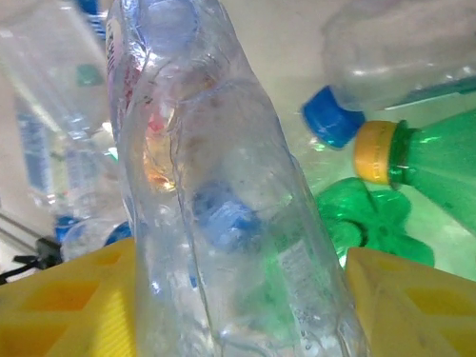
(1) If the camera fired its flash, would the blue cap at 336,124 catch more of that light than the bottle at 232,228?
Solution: no
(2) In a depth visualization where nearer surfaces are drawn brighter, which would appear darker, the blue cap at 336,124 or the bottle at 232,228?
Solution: the blue cap
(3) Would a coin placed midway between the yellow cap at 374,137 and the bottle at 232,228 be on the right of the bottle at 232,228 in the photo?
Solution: yes
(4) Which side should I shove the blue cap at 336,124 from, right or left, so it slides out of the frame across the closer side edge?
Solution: left
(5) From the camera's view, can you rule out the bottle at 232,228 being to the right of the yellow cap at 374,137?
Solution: yes
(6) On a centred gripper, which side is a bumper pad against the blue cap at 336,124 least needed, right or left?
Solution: left
